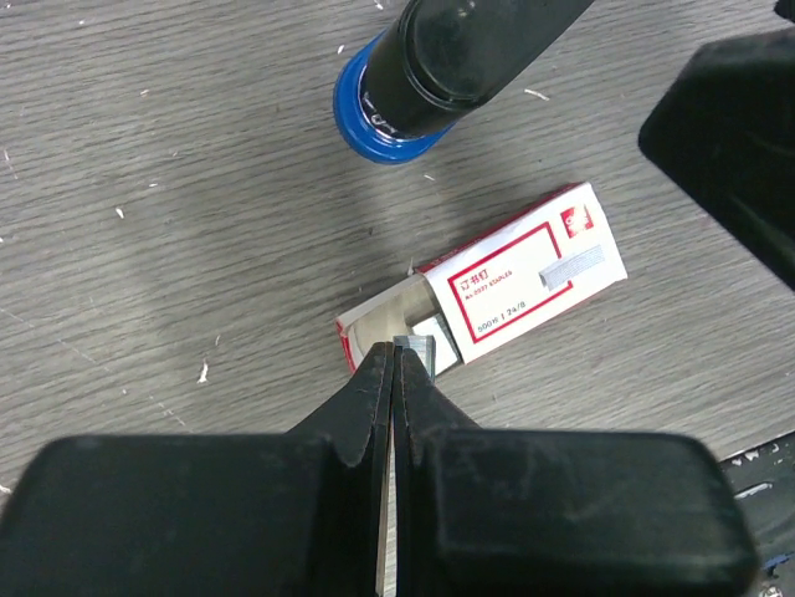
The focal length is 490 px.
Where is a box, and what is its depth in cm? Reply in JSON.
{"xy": [553, 255], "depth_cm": 17.1}
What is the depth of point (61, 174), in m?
0.14
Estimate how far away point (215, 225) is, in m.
0.16
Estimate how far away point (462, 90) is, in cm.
10.5
